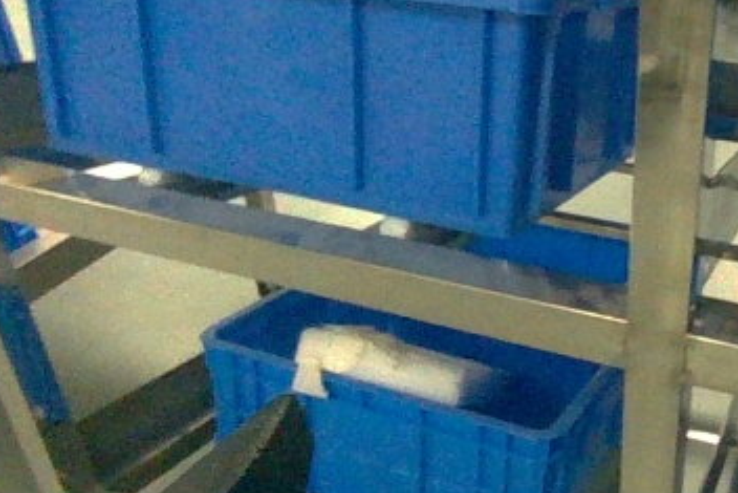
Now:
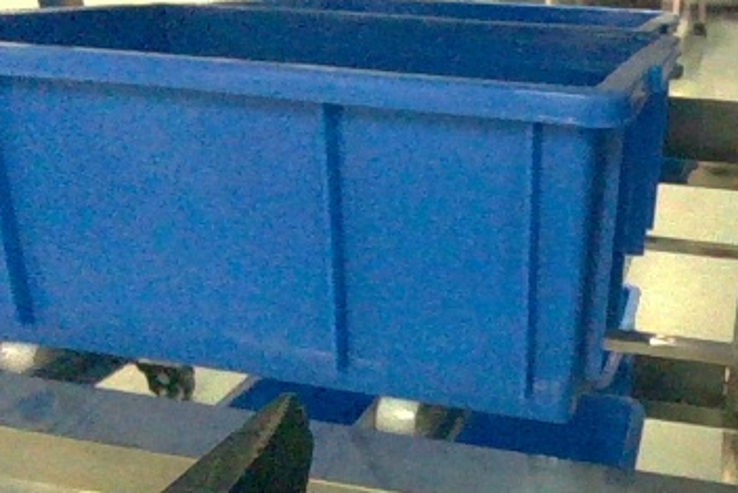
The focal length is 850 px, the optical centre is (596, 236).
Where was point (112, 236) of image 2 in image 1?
[214, 89]
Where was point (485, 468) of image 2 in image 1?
[443, 259]
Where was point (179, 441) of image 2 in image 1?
[249, 228]
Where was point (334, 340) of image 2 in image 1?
[353, 169]
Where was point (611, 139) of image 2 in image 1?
[546, 28]
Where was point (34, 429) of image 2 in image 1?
[155, 213]
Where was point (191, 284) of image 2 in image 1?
[264, 126]
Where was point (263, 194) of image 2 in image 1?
[312, 60]
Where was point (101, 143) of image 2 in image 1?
[211, 22]
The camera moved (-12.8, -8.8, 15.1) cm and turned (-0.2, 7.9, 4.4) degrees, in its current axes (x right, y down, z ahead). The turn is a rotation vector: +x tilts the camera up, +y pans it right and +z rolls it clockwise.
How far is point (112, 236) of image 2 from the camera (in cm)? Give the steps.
Match in image 1: (214, 89)
Lens distortion: small
Without the rotation = (214, 89) rotated by (0.2, -7.9, -4.4) degrees = (51, 111)
Disparity in y = 111 - 236 = -125 px
Pixels from centre = 111 - 236 = -125 px
Depth = (focal length · move down - pixels from centre · move ahead) / disparity = (850 · (-8.8) - (-125) · 15.1) / (-125) = (-7480 - (-1887.5)) / (-125) = -5592.5 / (-125) = 44.7 cm
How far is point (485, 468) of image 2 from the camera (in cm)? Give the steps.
Match in image 1: (443, 259)
Lens distortion: small
Without the rotation = (443, 259) rotated by (0.2, -7.9, -4.4) degrees = (320, 273)
Disparity in y = 273 - 468 = -195 px
Pixels from centre = 273 - 236 = 37 px
Depth = (focal length · move down - pixels from centre · move ahead) / disparity = (850 · (-8.8) - 37 · 15.1) / (-195) = (-7480 - 558.7) / (-195) = -8038.7 / (-195) = 41.2 cm
